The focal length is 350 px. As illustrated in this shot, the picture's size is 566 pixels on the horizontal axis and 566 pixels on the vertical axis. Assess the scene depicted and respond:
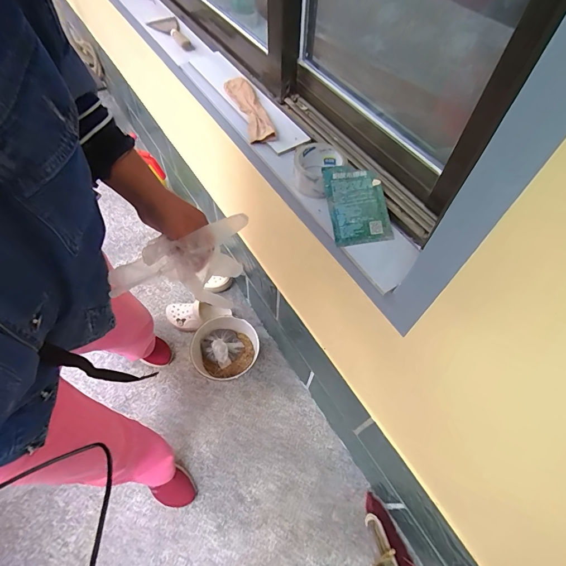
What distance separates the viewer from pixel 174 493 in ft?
3.30

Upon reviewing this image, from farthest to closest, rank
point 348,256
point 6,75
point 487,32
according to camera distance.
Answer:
point 487,32 → point 348,256 → point 6,75

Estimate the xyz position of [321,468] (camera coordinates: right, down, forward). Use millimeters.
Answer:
(121, 576, 1077)

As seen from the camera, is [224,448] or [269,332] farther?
[269,332]

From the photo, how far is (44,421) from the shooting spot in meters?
0.45

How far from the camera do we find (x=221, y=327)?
123.7 centimetres

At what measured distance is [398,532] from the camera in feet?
3.25

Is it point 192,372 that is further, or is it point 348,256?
point 192,372

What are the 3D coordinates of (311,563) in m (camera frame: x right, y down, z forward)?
(0.078, 0.773, 0.953)

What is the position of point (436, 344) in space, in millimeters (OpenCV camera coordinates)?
(302, 121, 679)

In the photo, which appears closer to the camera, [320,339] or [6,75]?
[6,75]

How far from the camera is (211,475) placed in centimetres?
105.7

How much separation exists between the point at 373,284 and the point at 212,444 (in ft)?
2.77

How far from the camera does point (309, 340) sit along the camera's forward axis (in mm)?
938

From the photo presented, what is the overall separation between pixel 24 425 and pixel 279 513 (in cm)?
83.5

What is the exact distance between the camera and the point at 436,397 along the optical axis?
701 mm

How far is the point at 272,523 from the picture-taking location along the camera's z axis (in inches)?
39.30

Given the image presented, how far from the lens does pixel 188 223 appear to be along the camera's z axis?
0.49 m

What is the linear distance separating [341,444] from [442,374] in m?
0.55

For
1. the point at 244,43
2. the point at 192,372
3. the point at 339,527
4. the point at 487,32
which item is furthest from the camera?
the point at 192,372

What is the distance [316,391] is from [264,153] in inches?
30.20

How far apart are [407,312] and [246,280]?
0.81 m

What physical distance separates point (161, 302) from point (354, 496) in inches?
37.80
